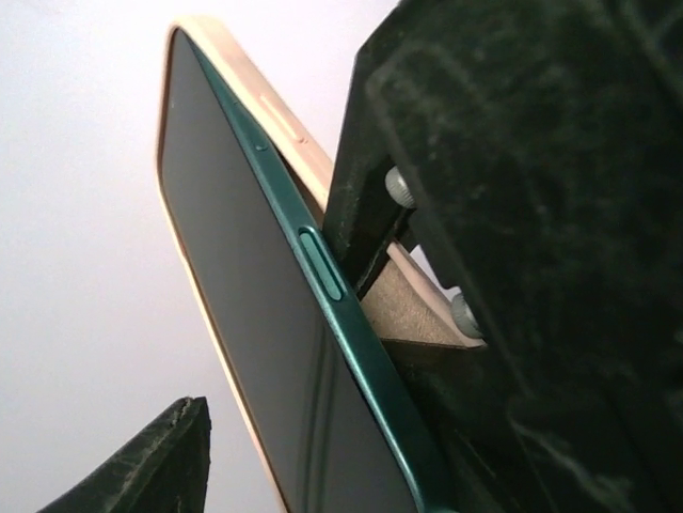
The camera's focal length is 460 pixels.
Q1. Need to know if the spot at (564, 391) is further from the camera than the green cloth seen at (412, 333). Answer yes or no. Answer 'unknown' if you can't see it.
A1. unknown

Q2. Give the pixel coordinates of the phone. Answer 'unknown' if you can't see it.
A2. (260, 321)

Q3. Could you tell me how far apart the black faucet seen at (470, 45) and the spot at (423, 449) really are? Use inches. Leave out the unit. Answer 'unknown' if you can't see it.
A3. unknown

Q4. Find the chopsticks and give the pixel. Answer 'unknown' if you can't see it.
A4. unknown

